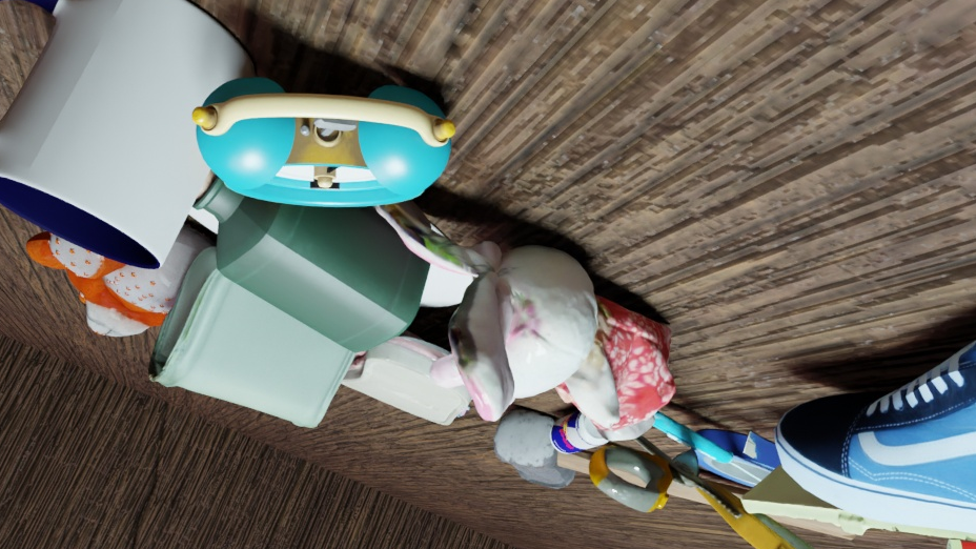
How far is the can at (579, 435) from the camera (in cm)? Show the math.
Opposite edges: (551, 440), (608, 440)
True size across the view ~ 4.8 cm
Apparent size = 608 - 551 = 57 px
Focal length ~ 970 px
Distance from the camera = focal length * true size / apparent size = 970 * 4.8 / 57 = 81.7 cm
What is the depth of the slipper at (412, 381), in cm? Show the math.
Opposite edges: (354, 360), (470, 408)
True size across the view ~ 10.1 cm
Apparent size = sqrt((470 - 354)**2 + (408 - 360)**2) = 126 px
Distance from the camera = focal length * true size / apparent size = 970 * 10.1 / 126 = 77.8 cm
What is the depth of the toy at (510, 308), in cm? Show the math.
Opposite edges: (378, 206), (673, 394)
True size across the view ~ 18.1 cm
Apparent size = sqrt((673 - 378)**2 + (394 - 206)**2) = 350 px
Distance from the camera = focal length * true size / apparent size = 970 * 18.1 / 350 = 50.2 cm
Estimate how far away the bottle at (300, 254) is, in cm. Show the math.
Opposite edges: (207, 190), (416, 313)
True size across the view ~ 12.5 cm
Apparent size = sqrt((416 - 207)**2 + (313 - 190)**2) = 243 px
Distance from the camera = focal length * true size / apparent size = 970 * 12.5 / 243 = 49.9 cm
